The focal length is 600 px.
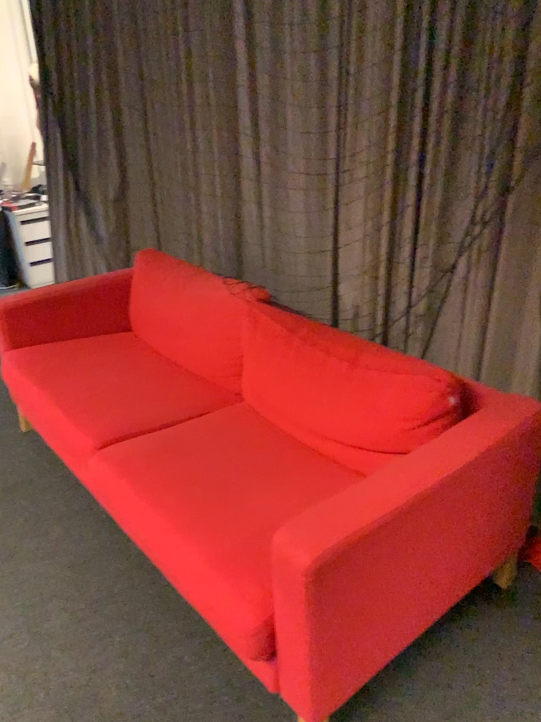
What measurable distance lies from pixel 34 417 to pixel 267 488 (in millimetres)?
1087

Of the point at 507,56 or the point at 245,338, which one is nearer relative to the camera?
the point at 507,56

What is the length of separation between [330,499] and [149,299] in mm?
1626

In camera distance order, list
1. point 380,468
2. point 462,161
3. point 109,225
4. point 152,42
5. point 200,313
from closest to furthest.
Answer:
point 380,468 → point 462,161 → point 200,313 → point 152,42 → point 109,225

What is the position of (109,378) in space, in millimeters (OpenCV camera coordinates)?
(-629, 98, 2363)

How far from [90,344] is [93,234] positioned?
4.10 ft

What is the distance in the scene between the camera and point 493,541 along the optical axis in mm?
1697

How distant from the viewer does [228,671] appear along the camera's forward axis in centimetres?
163

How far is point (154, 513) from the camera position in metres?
1.61

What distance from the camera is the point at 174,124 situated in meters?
2.95

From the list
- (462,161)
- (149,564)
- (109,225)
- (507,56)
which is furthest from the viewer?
(109,225)

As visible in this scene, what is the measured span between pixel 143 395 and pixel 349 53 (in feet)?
4.53

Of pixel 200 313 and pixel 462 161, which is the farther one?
pixel 200 313

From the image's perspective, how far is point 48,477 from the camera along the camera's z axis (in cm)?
245

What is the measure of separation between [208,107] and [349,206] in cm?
101

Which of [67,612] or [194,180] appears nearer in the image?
[67,612]

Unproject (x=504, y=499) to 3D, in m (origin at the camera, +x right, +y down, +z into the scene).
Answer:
(0.65, 0.40, 1.65)

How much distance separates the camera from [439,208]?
6.11ft

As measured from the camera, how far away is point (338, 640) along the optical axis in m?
1.28

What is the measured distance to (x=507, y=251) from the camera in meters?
1.73

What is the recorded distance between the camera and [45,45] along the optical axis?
353 cm

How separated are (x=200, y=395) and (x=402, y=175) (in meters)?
1.07

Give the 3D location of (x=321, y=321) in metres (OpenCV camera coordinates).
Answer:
(0.21, -0.13, 2.47)
